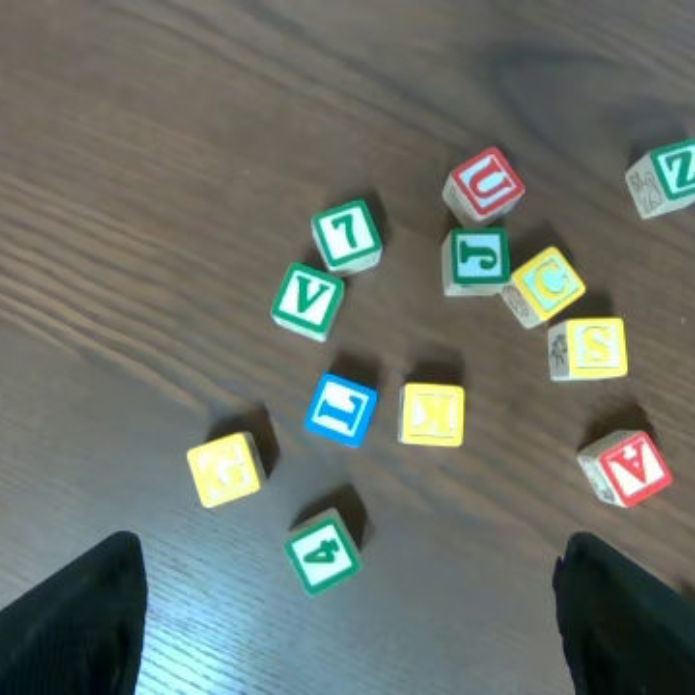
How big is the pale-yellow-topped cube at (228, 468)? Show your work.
Physical span ≈ 3.3 cm
Opposite edges: (194, 480), (258, 458)
Span in pixels = √((258 - 194)² + (480 - 458)²) = 68 px
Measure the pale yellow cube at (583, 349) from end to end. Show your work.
Physical span ≈ 3.7 cm
Opposite edges: (549, 349), (624, 349)
Span in pixels = 624 - 549 = 75 px
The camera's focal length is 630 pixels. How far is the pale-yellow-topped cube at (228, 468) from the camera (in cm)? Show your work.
Distance from the camera = focal length × physical span / span in pixels = 630 × 3.3 / 68 = 30.6 cm
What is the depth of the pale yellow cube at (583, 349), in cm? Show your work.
Distance from the camera = focal length × physical span / span in pixels = 630 × 3.7 / 75 = 31.1 cm
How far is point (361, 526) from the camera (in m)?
0.338
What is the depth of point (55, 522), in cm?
33.6
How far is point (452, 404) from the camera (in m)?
0.315
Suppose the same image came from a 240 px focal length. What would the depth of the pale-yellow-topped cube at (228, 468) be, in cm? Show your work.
Distance from the camera = focal length × physical span / span in pixels = 240 × 3.3 / 68 = 11.6 cm
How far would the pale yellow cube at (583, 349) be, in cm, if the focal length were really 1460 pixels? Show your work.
Distance from the camera = focal length × physical span / span in pixels = 1460 × 3.7 / 75 = 72.0 cm
